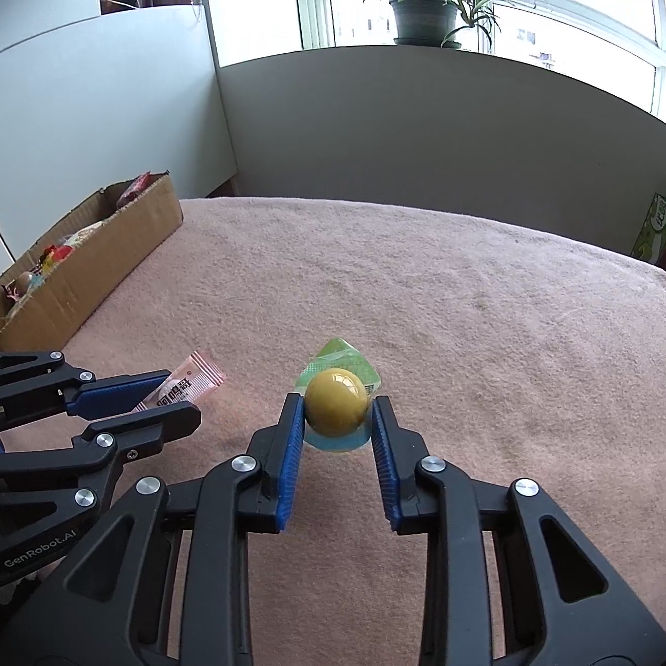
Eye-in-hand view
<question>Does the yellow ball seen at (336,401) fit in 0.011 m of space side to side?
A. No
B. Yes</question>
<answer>A</answer>
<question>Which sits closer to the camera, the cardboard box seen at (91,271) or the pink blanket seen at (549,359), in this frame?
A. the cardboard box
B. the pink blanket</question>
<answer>B</answer>
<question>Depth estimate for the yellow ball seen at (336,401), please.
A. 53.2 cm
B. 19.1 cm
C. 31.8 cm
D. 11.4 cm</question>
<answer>D</answer>
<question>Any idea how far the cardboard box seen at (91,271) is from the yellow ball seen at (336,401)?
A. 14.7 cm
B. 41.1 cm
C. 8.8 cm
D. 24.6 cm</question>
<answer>D</answer>
